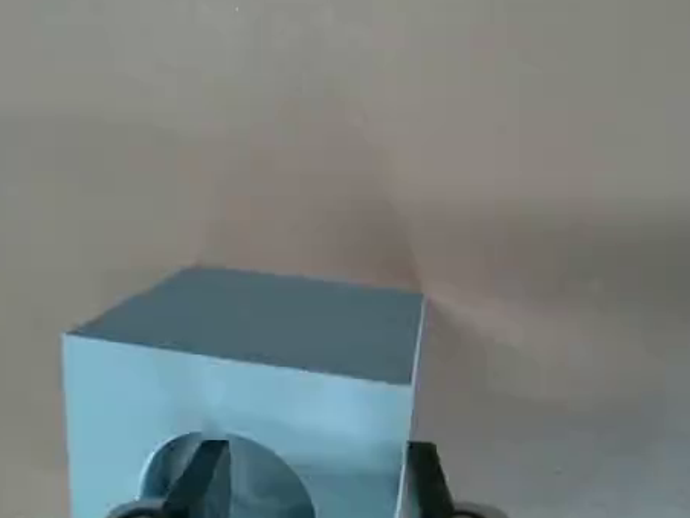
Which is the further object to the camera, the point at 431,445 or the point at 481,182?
the point at 481,182

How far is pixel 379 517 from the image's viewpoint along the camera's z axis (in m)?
0.152

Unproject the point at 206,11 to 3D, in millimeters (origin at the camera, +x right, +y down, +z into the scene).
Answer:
(-48, -86, 208)

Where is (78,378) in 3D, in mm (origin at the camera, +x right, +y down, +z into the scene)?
(-69, 31, 154)

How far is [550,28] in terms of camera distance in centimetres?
19.1

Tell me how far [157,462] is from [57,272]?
113 millimetres

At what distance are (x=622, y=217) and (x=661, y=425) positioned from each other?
0.258ft

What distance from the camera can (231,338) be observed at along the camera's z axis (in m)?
0.162

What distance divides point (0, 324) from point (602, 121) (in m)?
0.247

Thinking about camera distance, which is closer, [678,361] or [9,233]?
[678,361]

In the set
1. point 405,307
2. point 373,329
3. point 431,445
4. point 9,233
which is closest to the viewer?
point 431,445

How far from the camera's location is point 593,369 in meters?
0.211

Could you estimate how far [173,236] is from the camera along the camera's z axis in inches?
8.96

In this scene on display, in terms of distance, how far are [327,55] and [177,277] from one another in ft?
0.308

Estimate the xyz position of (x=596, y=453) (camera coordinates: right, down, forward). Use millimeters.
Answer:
(94, 73, 217)

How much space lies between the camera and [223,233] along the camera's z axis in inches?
8.81

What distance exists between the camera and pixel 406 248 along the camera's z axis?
0.701 ft

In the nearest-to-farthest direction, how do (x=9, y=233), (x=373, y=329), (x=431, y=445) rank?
(x=431, y=445)
(x=373, y=329)
(x=9, y=233)

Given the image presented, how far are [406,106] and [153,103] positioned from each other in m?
0.092

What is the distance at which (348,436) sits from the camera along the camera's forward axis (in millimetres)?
148

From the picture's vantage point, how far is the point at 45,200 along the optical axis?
0.766 ft

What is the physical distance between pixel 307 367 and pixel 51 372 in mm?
155
